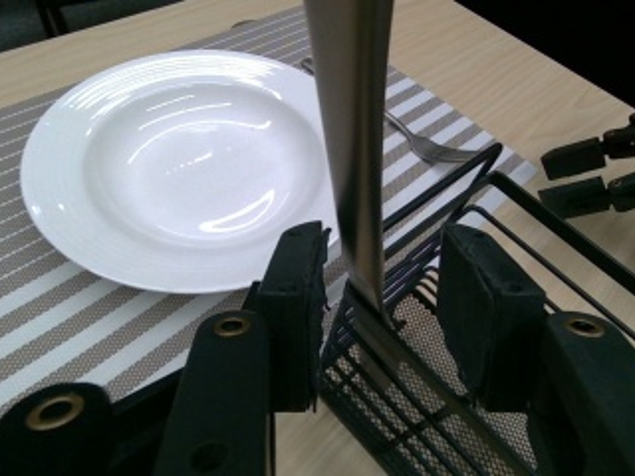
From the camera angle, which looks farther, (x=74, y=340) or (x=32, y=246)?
(x=32, y=246)

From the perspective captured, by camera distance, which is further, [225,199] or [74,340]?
[225,199]

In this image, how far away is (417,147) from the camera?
351mm

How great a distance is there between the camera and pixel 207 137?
32.5 cm

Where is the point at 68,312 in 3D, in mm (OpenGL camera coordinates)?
(-138, -41, -248)

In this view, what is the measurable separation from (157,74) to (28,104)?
103 mm

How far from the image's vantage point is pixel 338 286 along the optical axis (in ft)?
0.894

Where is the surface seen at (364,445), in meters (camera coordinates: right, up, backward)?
(0.024, -0.105, -0.217)

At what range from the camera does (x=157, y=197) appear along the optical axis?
0.290 metres

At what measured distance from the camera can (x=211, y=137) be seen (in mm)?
325

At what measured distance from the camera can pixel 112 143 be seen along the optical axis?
0.297 meters

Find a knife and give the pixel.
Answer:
[354, 149]

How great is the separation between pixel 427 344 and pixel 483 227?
108 millimetres

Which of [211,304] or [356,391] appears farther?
[211,304]

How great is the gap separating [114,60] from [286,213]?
0.734ft

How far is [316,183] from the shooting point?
293mm

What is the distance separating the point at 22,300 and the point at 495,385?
263 mm

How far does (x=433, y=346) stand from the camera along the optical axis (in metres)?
0.257
